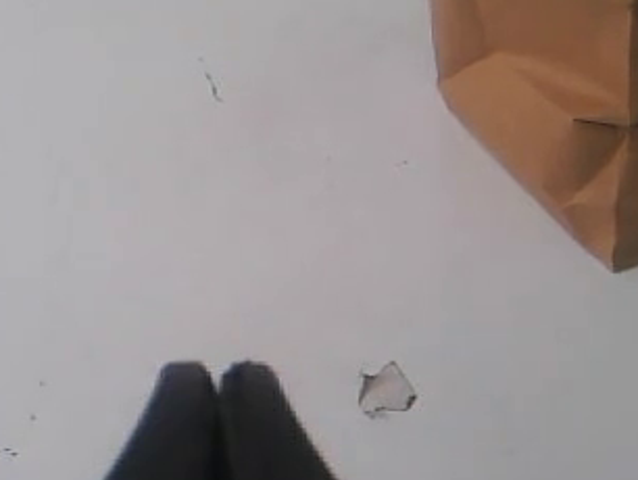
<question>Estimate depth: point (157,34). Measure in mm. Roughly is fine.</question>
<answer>583 millimeters</answer>
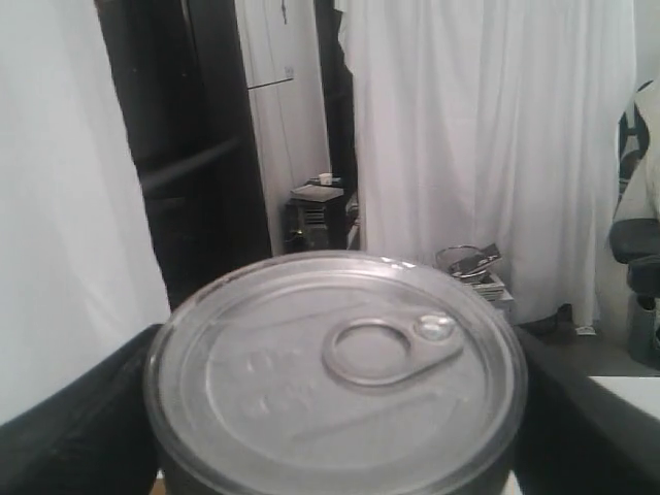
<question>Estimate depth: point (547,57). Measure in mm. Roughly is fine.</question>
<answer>1771 millimeters</answer>
